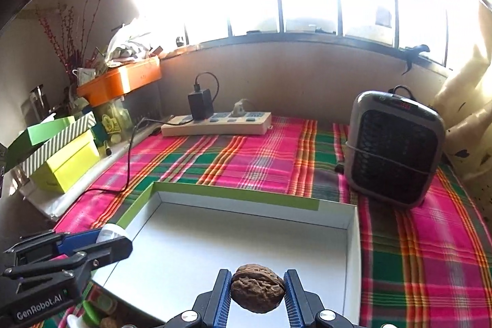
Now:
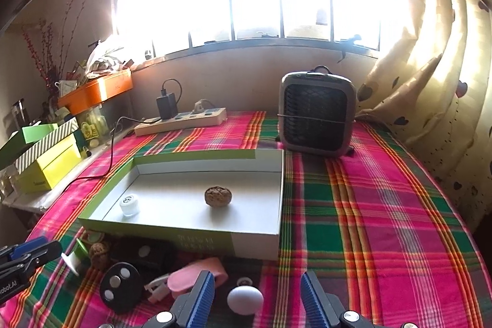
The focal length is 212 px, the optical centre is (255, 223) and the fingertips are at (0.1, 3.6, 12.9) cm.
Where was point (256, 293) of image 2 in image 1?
out of view
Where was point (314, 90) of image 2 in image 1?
[398, 123]
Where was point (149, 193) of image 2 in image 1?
[172, 237]
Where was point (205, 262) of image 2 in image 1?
out of view
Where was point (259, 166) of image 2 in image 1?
[321, 220]
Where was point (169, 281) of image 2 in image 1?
out of view
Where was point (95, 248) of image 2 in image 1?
[107, 326]
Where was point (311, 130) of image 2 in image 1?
[386, 173]
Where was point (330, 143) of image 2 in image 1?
[406, 194]
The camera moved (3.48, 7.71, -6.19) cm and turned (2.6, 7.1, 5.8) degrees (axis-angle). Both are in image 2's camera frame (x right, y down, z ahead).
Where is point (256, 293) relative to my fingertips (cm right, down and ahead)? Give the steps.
Same point in image 1: out of view, so can't triangulate
Depth ~ 14.2 cm
Right of the camera ~ 0.1 cm
Down from the camera ~ 4.9 cm
From the fingertips = (right, down, depth) - fingertips = (0.1, 4.9, 14.2) - (0.1, 3.6, 12.9) = (0.0, 1.3, 1.3) cm
Is that point where the fingertips would close? maybe
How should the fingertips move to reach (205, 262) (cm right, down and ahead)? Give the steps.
Same point in image 1: out of view, so can't triangulate
Depth ~ 16.2 cm
Right of the camera = (x - centre x) * depth / focal length = (205 - 255) * 16.2 / 212 = -3.8 cm
Down from the camera = (y - centre y) * depth / focal length = (262 - 223) * 16.2 / 212 = 3.0 cm
From the fingertips = (right, down, depth) - fingertips = (-3.8, 3.0, 16.2) - (0.1, 3.6, 12.9) = (-3.9, -0.6, 3.3) cm
Is that point where the fingertips would close? no
